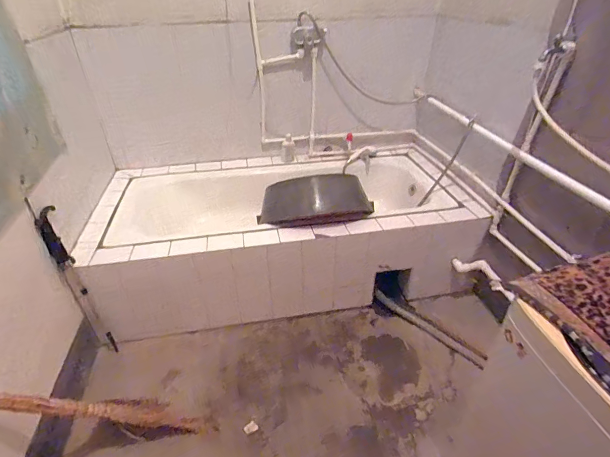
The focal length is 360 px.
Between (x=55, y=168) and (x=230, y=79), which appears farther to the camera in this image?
(x=230, y=79)

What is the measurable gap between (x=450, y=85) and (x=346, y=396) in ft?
5.586

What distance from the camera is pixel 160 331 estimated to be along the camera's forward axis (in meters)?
1.643

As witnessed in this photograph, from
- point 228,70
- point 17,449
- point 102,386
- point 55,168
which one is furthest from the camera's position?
point 228,70

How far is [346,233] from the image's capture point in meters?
1.551

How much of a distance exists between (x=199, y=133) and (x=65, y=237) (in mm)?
974

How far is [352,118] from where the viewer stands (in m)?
2.180

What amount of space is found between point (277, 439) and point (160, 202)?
1302 mm

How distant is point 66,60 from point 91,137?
14.75 inches

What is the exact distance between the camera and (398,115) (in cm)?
215.5

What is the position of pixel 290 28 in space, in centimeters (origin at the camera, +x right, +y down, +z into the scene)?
(-7.8, -102.2, 181.6)

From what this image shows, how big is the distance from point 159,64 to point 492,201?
5.897 ft

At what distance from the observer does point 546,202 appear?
137.7 centimetres

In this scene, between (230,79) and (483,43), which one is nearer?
(483,43)

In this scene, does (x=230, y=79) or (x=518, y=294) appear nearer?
(x=518, y=294)

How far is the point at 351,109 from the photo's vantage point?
7.041ft

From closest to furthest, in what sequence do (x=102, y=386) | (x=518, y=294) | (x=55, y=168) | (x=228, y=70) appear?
(x=518, y=294) < (x=55, y=168) < (x=102, y=386) < (x=228, y=70)

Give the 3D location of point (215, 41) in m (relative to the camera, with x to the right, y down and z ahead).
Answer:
(-0.462, -0.961, 1.823)

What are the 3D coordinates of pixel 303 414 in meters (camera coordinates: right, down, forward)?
(-0.008, 0.743, 1.422)

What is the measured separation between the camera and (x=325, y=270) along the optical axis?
1.664m

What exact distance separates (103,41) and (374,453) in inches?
85.12

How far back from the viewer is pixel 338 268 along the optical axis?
5.456ft

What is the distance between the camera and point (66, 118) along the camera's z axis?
5.831 feet
